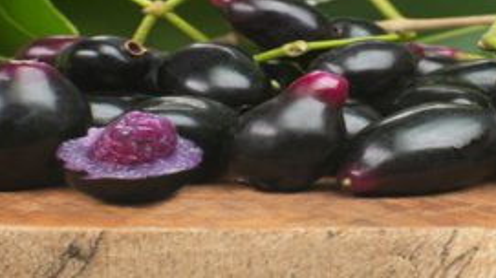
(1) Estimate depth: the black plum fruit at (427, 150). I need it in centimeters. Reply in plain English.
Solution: 33.2 centimeters or so.
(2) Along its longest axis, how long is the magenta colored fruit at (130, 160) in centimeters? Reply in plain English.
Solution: Looks like 1.9 centimeters.
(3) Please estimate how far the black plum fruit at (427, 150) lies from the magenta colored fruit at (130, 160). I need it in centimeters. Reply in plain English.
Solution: Straight line: 4.1 centimeters.
